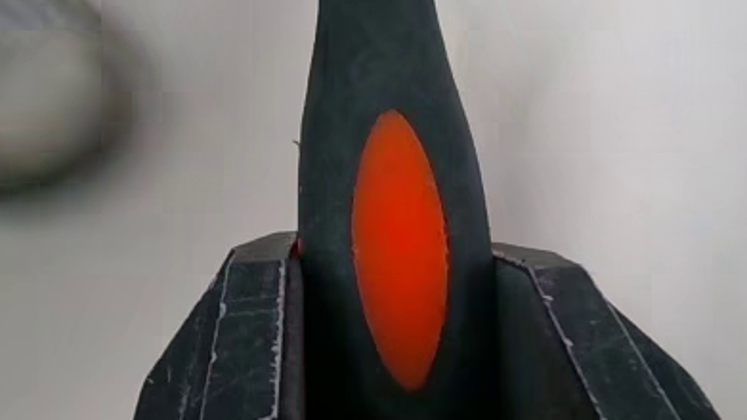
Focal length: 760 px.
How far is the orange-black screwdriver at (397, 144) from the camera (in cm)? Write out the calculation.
True size ≈ 2.0 cm
Opposite edges: (301, 148), (471, 141)
Apparent size = √((471 - 301)² + (148 - 141)²) = 170 px
Distance = focal length · true size / apparent size = 760 · 2.0 / 170 = 8.9 cm
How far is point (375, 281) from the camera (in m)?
0.08
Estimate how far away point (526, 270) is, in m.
0.08
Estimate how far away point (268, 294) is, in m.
0.08
